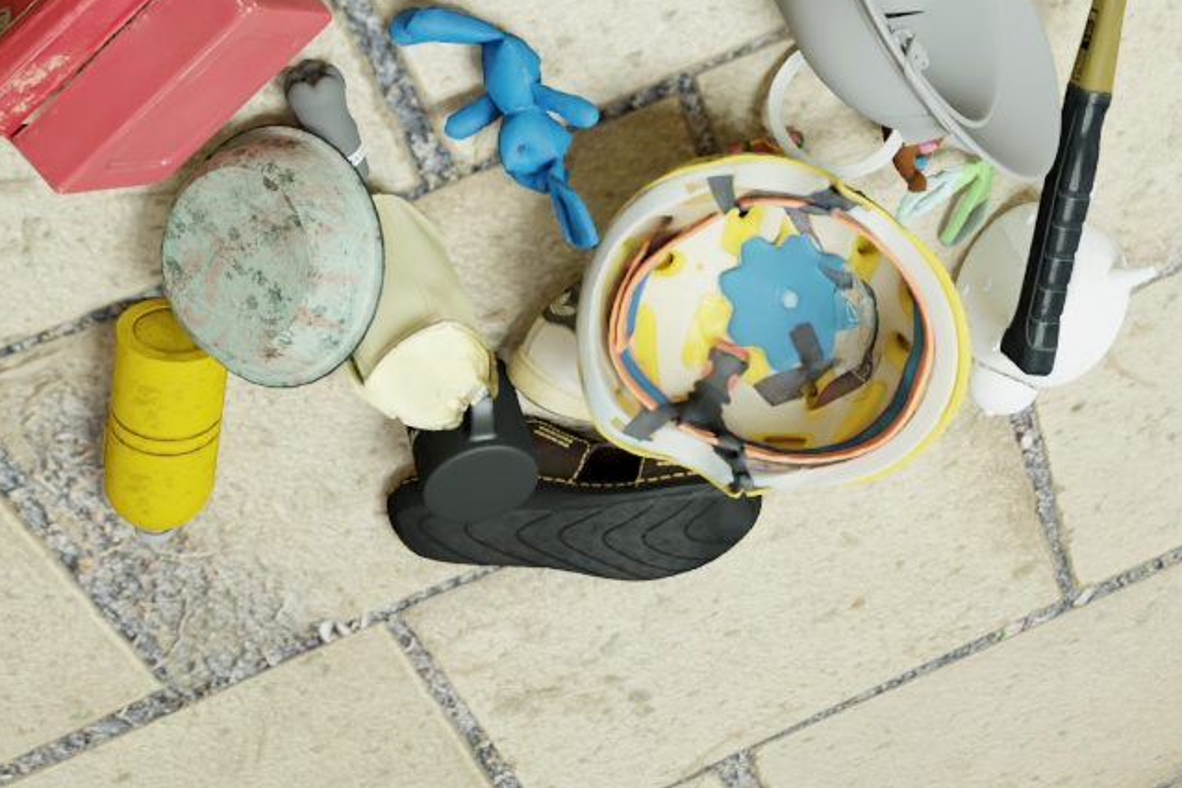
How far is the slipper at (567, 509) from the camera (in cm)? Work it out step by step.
Edge pixels: (396, 483), (758, 519)
True span across the view ≈ 26.1 cm
Span in pixels = √((758 - 396)² + (519 - 483)²) = 364 px
Focal length ≈ 1700 px
Distance = focal length · true span / span in pixels = 1700 · 26.1 / 364 = 121.9 cm
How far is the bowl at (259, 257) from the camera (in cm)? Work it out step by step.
Edge pixels: (272, 125), (272, 387)
True span across the view ≈ 15.4 cm
Span in pixels = 387 - 125 = 262 px
Distance = focal length · true span / span in pixels = 1700 · 15.4 / 262 = 99.9 cm
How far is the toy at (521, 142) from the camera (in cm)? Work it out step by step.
Edge pixels: (390, 34), (586, 208)
True span across the view ≈ 16.1 cm
Span in pixels = √((586 - 390)² + (208 - 34)²) = 262 px
Distance = focal length · true span / span in pixels = 1700 · 16.1 / 262 = 104.5 cm
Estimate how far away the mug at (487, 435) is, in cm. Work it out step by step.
Edge pixels: (500, 363), (444, 517)
True span across the view ≈ 10.9 cm
Span in pixels = √((500 - 444)² + (517 - 363)²) = 164 px
Distance = focal length · true span / span in pixels = 1700 · 10.9 / 164 = 113.0 cm
